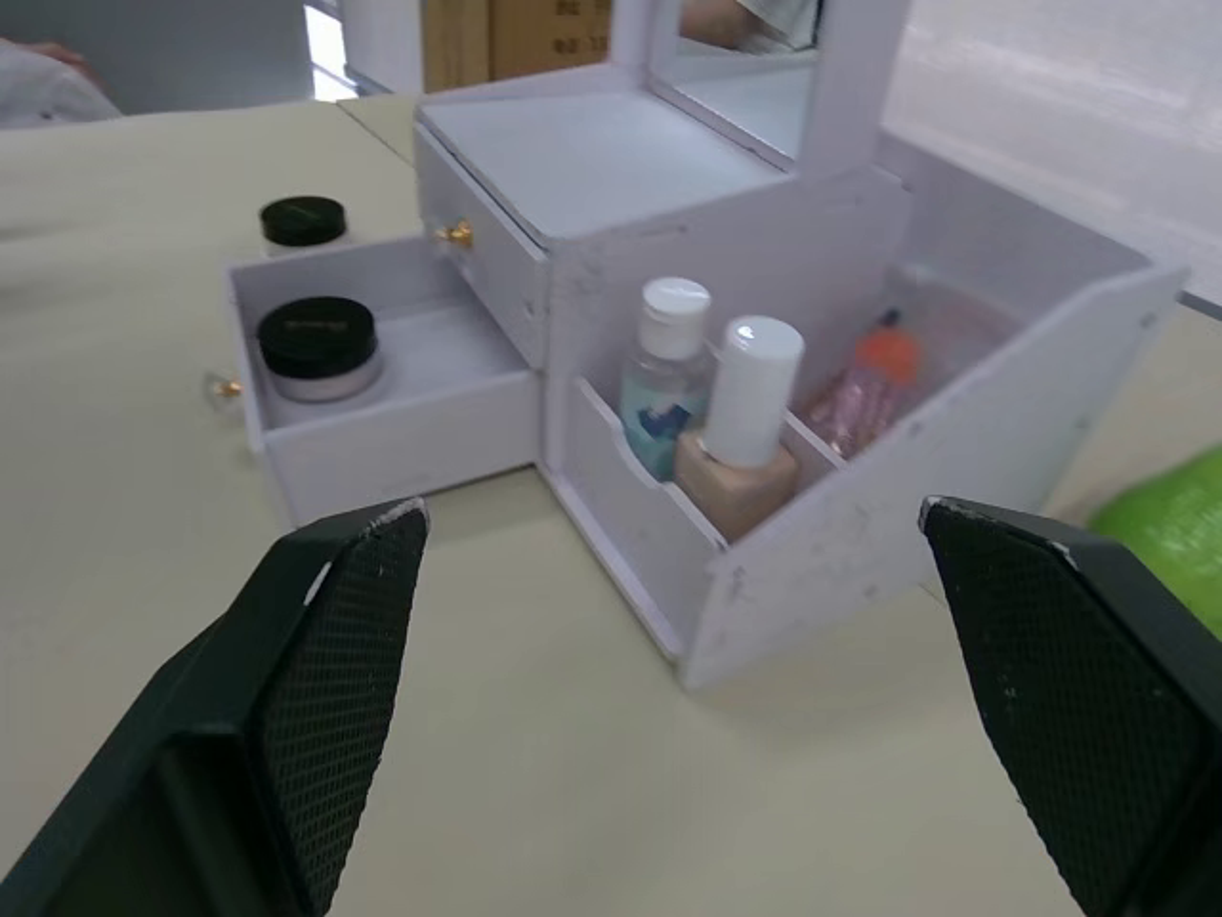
Along the camera's left-right direction, which way would the white cap at column 753, row 386 have to move to get closer to the compact at column 319, row 339: right or left?
Answer:
Left
If a robot sorting these two by position mixed up its rule and ordered them right-to-left instead of left-to-right, which comes first, the compact at column 319, row 339 or the white-capped bottle at column 736, row 469?
Answer:
The white-capped bottle
